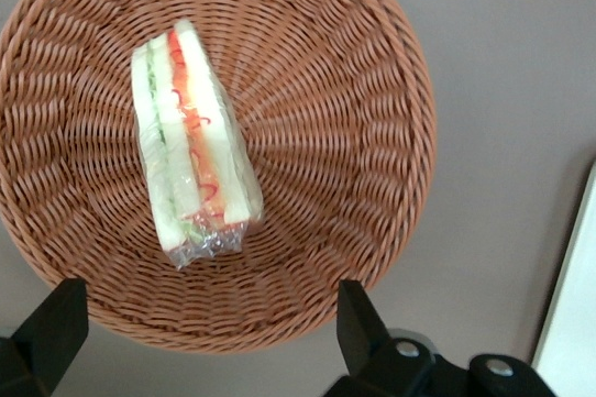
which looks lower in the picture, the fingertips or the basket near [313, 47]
The fingertips.
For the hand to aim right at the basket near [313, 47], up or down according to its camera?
up
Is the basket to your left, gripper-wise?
No.
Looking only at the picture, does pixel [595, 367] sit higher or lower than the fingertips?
Lower.
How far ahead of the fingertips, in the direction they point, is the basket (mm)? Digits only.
159
